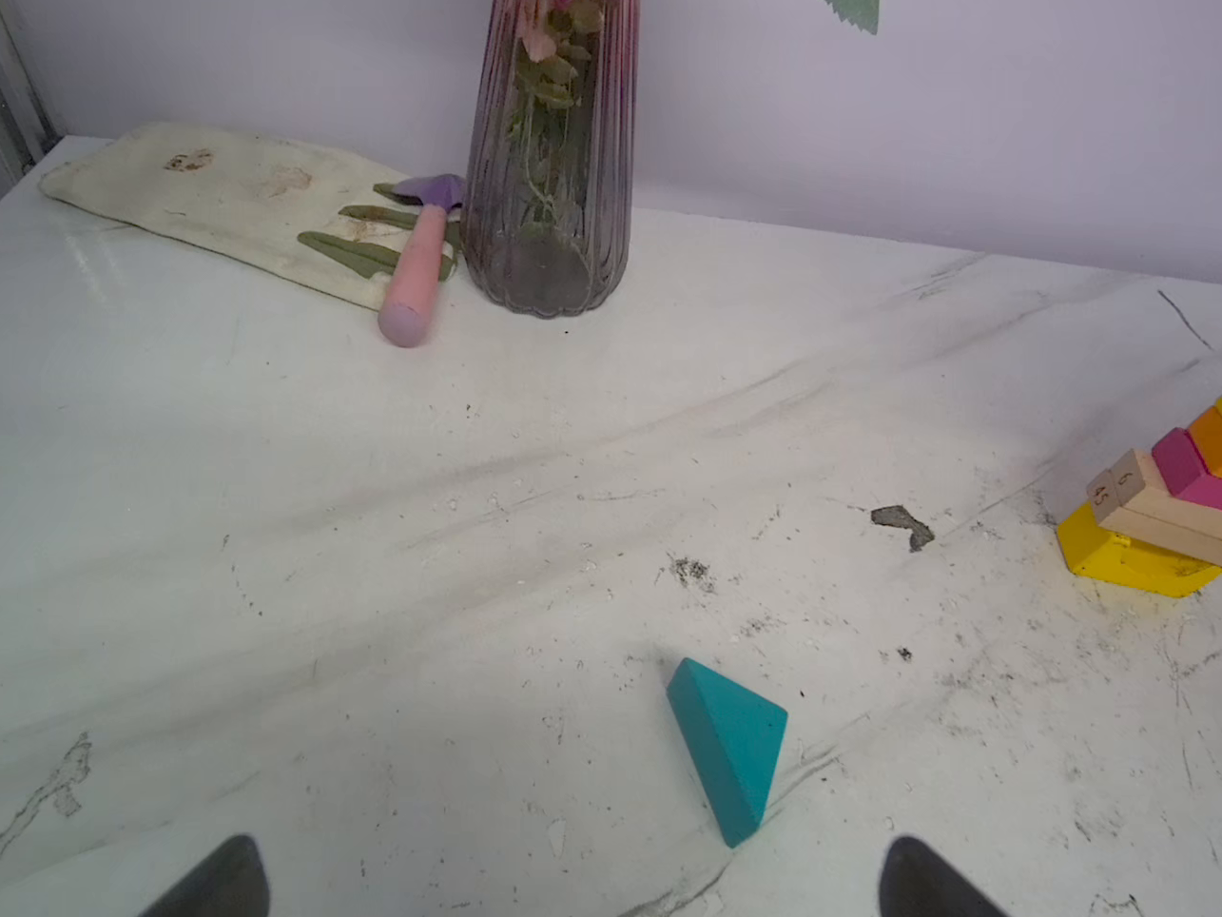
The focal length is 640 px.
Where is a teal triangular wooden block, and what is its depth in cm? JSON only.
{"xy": [732, 727], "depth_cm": 22.3}
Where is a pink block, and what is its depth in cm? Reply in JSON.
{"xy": [1189, 478], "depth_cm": 27.4}
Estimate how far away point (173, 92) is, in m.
0.455
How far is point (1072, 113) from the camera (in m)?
0.465
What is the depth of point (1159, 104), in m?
0.459
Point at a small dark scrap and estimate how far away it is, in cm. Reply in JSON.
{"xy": [891, 517], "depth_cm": 33.2}
